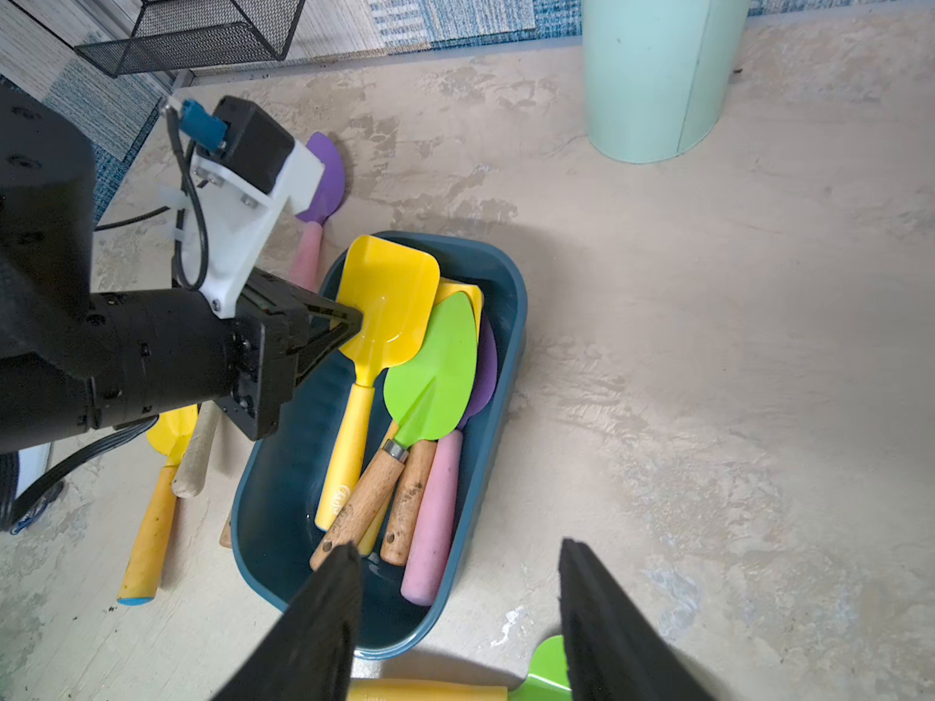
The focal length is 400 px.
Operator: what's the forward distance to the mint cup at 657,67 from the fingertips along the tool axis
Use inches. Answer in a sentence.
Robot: The axial distance from the jaws to the mint cup at 657,67 is 10.4 inches.
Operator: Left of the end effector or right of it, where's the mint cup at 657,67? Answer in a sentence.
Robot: Compared with the jaws, the mint cup at 657,67 is off to the right.
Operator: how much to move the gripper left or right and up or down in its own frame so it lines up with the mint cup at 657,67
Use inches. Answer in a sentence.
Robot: To center the mint cup at 657,67 on the tool axis, the gripper moves 5.4 inches to the right and 4.8 inches up.
